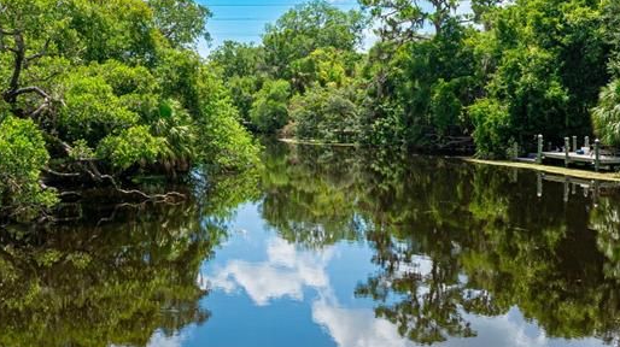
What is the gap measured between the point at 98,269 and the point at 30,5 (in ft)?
25.1

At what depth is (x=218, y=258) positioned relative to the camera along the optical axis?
45.1ft

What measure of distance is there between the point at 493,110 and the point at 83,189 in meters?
22.4

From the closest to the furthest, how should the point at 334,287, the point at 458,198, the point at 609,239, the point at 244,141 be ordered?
the point at 334,287 < the point at 609,239 < the point at 458,198 < the point at 244,141

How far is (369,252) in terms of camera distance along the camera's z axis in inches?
573

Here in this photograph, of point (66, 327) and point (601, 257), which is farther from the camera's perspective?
point (601, 257)

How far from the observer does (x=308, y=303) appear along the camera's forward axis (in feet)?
36.1

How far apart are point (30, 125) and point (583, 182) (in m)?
19.9

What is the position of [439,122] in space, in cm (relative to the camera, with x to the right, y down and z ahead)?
(769, -317, 4184)

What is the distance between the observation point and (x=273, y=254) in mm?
14337

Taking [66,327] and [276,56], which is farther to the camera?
[276,56]

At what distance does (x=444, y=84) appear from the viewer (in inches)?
1622

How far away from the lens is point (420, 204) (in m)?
21.3

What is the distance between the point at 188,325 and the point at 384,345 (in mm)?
2709

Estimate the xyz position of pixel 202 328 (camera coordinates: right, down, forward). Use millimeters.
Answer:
(-1548, 2186, 9516)

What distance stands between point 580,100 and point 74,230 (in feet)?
85.1

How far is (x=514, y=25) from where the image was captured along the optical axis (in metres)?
38.0

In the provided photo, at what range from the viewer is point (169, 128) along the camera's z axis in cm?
2333

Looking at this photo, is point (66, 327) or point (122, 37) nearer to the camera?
point (66, 327)

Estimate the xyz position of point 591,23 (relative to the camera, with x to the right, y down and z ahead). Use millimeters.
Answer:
(12485, -6818, 31630)

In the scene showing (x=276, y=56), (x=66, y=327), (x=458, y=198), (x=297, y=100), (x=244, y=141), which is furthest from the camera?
(x=276, y=56)

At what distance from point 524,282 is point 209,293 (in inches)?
211

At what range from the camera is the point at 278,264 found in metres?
13.5
